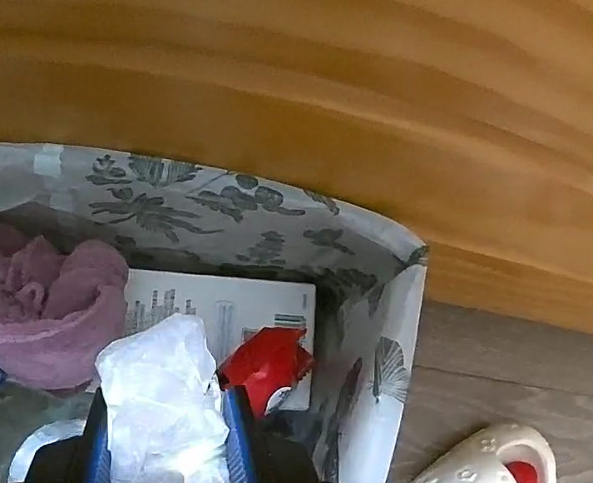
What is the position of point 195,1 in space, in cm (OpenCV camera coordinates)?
(-2.0, -5.4, 10.5)

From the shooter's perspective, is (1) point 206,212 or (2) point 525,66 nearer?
(2) point 525,66

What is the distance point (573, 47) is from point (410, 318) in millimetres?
117

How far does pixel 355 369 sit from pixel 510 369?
26.4cm

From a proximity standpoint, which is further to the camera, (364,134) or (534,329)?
(534,329)

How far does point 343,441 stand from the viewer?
0.189 metres

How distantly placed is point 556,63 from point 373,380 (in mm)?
126

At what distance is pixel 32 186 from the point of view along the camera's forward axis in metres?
0.184

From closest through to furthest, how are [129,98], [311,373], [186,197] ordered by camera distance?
[129,98]
[186,197]
[311,373]

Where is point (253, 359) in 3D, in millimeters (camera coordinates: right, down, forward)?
(-17, 49, 212)

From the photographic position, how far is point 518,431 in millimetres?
368

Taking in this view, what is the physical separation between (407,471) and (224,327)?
206 millimetres

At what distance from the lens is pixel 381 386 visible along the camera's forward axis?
0.183 metres

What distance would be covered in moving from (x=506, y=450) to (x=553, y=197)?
26.4cm

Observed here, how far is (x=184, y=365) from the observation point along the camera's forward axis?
0.116 m

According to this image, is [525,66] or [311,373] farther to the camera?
[311,373]

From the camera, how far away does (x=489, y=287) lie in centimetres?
28.8

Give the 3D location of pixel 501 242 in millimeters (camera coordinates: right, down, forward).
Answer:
(93, 0, 218)

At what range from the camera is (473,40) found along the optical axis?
4.24 inches

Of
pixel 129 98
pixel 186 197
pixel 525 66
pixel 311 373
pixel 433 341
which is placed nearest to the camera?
pixel 525 66

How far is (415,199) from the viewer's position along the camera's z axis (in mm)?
189

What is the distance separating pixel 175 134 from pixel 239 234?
71 mm

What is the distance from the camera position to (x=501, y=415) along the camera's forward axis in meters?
0.397
